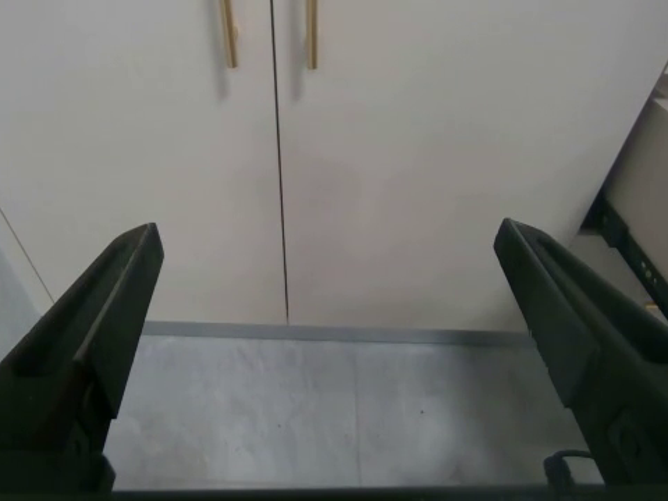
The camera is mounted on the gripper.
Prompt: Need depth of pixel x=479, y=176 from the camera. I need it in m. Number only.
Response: 0.598

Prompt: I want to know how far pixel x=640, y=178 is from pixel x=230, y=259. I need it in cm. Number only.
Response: 55.4

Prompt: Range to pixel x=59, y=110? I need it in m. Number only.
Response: 0.516

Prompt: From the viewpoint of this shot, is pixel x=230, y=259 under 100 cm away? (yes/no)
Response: yes

